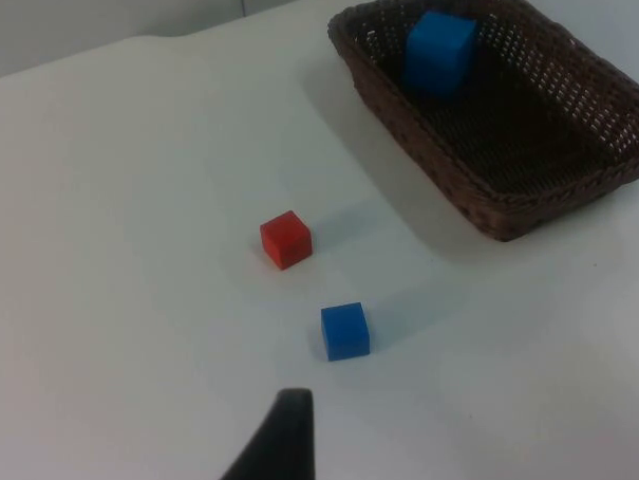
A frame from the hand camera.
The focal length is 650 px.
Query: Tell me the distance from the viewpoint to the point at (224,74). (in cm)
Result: 67.7 cm
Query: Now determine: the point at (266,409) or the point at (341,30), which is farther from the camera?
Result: The point at (341,30)
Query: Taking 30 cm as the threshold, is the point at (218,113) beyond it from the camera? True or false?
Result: True
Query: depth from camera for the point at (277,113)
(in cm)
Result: 63.2 cm
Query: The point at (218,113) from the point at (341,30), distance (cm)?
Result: 14.2 cm
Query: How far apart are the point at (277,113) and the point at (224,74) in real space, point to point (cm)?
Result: 8.7 cm
